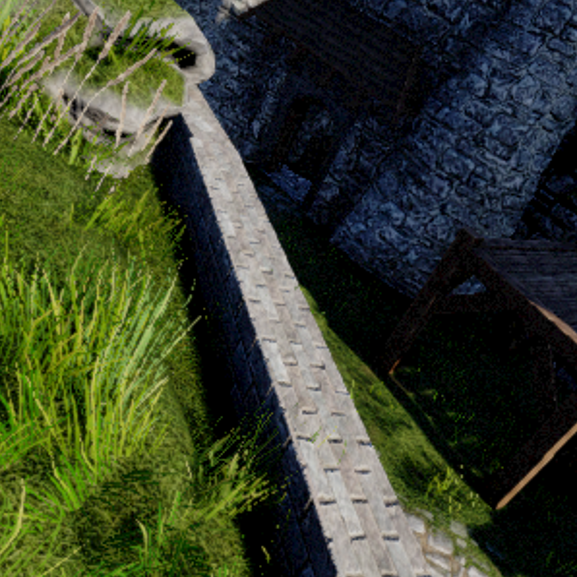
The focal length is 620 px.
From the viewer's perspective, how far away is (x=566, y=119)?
1347 cm

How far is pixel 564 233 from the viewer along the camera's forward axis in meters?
14.9

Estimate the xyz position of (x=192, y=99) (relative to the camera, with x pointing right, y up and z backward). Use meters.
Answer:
(-1.08, 2.10, -6.74)

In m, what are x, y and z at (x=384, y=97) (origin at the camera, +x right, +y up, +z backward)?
(2.20, 4.47, -14.47)

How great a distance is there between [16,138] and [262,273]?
2135 mm

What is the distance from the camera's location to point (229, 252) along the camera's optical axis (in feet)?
14.7

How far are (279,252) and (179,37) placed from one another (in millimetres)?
2837

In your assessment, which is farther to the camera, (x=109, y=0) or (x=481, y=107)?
(x=481, y=107)

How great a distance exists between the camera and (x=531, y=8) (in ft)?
41.6

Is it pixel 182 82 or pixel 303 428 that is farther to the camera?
pixel 182 82

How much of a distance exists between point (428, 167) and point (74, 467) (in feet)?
41.6

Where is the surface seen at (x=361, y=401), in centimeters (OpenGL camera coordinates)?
(126, -201, -1128)

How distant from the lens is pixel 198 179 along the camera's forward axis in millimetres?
5406

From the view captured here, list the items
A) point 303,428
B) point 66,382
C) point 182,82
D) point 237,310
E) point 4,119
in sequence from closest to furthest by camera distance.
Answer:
point 66,382 < point 303,428 < point 237,310 < point 4,119 < point 182,82

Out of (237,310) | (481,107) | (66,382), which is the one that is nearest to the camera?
(66,382)

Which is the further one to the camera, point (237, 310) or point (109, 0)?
point (109, 0)

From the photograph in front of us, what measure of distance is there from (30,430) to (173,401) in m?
0.86

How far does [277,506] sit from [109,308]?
133 cm

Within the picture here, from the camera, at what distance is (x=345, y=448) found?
3.39 m

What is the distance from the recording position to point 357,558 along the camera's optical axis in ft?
9.39

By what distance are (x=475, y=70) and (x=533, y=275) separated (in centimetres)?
523

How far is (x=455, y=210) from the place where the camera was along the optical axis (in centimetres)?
1400

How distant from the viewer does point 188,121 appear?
6198 mm
